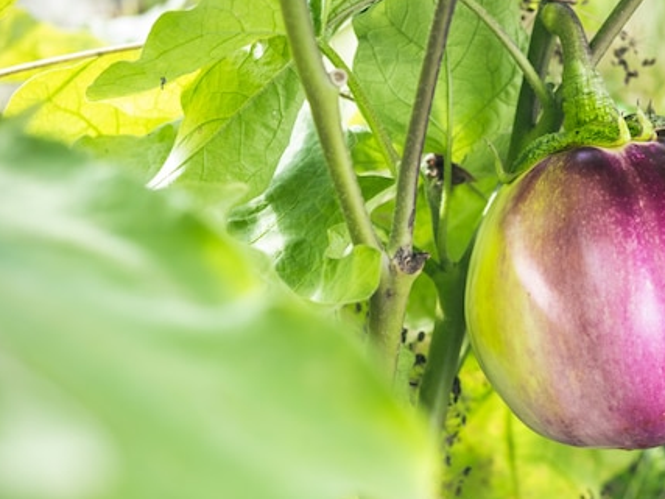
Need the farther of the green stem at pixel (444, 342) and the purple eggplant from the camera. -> The green stem
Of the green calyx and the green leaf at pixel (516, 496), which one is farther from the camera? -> The green leaf
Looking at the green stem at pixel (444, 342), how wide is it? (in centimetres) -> 1.1 cm
